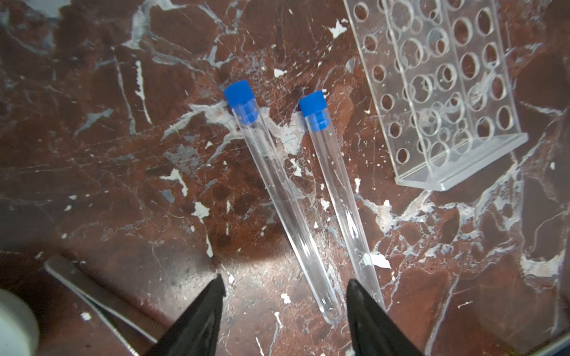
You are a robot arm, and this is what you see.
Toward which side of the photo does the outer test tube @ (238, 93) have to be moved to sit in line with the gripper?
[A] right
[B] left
A
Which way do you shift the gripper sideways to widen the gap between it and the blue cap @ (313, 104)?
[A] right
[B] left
B
